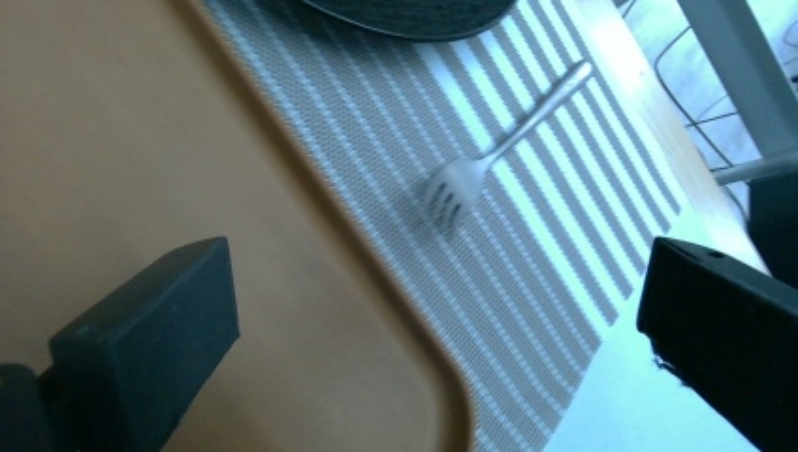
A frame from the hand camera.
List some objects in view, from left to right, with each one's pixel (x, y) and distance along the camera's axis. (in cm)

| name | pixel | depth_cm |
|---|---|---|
| brown tray | [130, 134] | 12.6 |
| silver fork | [456, 189] | 18.7 |
| striped gray placemat | [526, 290] | 19.8 |

